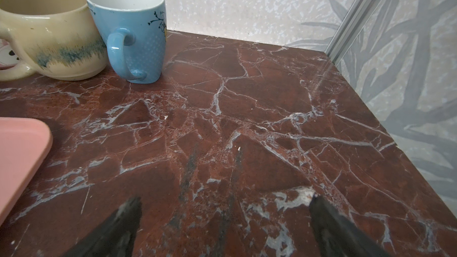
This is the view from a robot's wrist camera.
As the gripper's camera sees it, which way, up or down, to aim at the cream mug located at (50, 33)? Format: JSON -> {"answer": "up"}
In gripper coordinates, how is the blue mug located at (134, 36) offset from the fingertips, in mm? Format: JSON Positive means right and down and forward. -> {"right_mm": -98, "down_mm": -68, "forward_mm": 147}
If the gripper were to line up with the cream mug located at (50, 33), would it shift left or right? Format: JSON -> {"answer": "left"}
